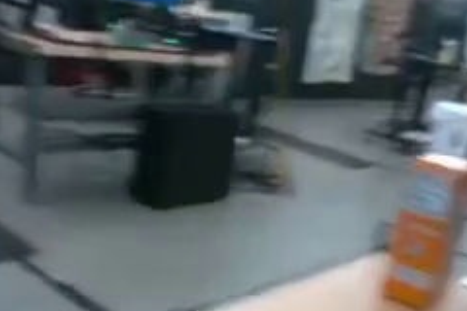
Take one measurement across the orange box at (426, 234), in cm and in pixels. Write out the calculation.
Physical size ≈ 12.6 cm
Edge pixels: (406, 303), (450, 158)
Size in the image = √((450 - 406)² + (303 - 158)²) = 152 px
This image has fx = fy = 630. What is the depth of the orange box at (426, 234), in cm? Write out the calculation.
Distance = focal length × physical size / size in the image = 630 × 12.6 / 152 = 52.2 cm
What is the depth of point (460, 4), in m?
5.43
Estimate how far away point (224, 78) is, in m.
4.15
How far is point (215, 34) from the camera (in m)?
4.09
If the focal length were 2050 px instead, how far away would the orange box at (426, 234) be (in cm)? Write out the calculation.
Distance = focal length × physical size / size in the image = 2050 × 12.6 / 152 = 169.9 cm
